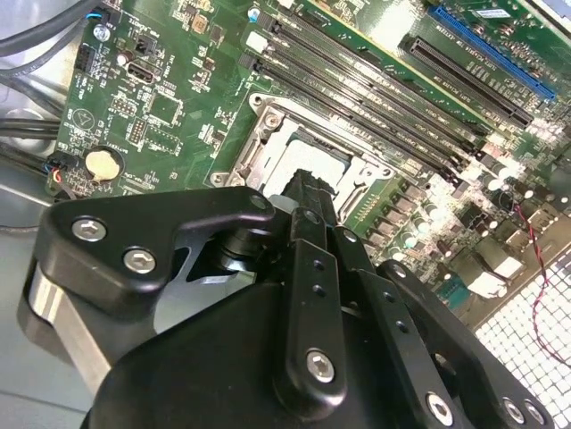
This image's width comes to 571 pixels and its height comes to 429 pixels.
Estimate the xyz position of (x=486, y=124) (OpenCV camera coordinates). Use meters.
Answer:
(0.107, -0.046, 0.184)

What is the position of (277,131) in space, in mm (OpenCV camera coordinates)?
(-4, -47, 207)

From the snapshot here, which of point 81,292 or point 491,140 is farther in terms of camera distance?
point 491,140

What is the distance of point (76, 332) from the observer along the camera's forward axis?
66 millimetres

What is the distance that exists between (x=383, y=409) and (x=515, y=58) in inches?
7.34

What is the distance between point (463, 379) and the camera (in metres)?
0.088

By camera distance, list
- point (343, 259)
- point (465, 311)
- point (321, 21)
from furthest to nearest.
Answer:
point (465, 311) → point (321, 21) → point (343, 259)

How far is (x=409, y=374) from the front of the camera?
2.68 inches

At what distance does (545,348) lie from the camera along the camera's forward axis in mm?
206

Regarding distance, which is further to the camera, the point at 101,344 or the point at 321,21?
the point at 321,21

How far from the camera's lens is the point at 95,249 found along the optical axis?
0.217 feet

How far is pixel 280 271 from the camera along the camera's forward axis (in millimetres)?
96

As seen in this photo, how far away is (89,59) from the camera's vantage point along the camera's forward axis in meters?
0.187

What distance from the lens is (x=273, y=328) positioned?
0.245 feet

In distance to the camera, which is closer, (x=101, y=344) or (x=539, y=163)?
(x=101, y=344)

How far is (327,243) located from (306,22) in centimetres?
12.2

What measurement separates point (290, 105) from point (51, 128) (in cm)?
15.0

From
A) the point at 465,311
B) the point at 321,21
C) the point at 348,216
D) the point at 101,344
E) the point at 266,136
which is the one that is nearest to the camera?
the point at 101,344

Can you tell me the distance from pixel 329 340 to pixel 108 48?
0.637ft

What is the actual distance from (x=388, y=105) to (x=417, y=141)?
3.1 centimetres

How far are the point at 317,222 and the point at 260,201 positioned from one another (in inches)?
0.87

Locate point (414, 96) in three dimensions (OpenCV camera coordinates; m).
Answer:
(0.075, -0.067, 0.202)

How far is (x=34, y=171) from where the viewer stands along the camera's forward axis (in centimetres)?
23.5
